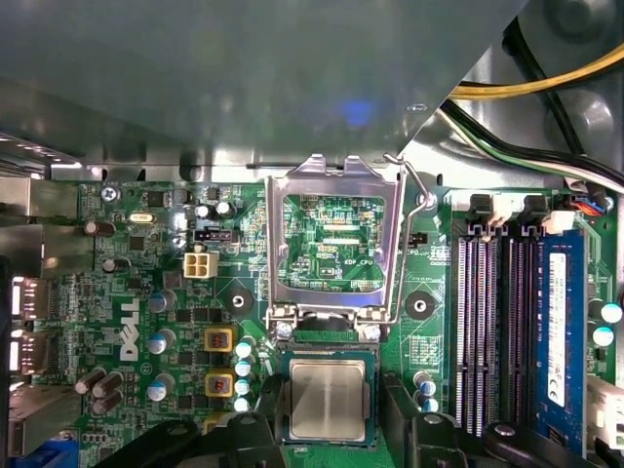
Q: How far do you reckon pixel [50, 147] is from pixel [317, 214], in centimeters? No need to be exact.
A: About 10 centimetres, straight-line.
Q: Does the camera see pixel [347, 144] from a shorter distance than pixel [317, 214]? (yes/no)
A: yes
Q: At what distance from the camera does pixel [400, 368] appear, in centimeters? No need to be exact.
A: 16 centimetres from the camera.
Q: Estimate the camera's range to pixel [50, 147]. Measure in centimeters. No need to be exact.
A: The camera is 14 centimetres from pixel [50, 147].
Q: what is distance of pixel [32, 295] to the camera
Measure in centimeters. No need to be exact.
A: Depth: 16 centimetres.
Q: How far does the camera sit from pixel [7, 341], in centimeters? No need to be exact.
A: Somewhere near 11 centimetres.
